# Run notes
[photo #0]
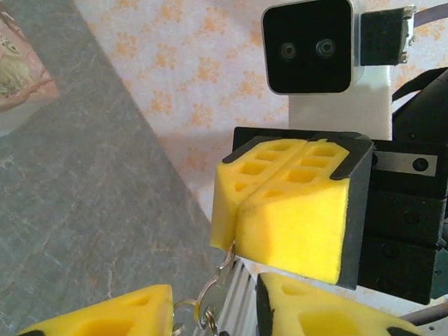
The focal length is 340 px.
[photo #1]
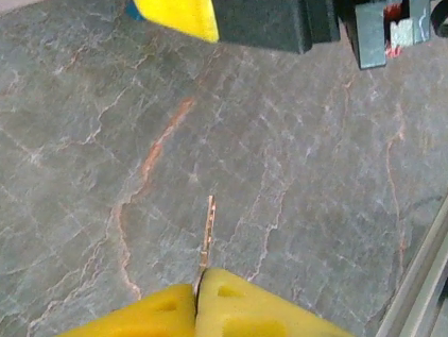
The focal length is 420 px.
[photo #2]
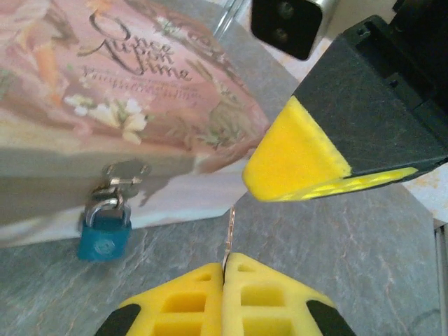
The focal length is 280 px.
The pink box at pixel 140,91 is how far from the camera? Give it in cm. 15.2
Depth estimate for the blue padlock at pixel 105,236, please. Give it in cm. 14.3
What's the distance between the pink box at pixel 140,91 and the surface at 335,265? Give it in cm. 25.9
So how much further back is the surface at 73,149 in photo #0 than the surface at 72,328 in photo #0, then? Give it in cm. 39.4
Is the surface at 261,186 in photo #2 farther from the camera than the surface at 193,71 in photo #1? nope
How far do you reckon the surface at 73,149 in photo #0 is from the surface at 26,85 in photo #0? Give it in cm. 15.5
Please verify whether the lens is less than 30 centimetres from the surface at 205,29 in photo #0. nope
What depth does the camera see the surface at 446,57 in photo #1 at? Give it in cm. 48.5
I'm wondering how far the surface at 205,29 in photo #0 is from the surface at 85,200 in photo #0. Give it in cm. 41.3
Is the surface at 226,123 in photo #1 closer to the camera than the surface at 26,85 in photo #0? yep
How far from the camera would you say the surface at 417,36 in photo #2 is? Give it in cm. 9.4
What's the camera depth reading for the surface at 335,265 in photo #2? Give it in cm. 28.9
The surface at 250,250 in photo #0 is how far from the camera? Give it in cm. 9.7
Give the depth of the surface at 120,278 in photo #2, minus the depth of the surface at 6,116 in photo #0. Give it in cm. -14.4
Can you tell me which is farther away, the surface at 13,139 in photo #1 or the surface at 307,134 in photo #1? surface at 307,134 in photo #1
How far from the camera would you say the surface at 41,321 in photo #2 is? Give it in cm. 13.5
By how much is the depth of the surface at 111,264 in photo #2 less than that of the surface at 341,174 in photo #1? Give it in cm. 12.8
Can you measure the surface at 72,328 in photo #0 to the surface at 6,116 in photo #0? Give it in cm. 31.5
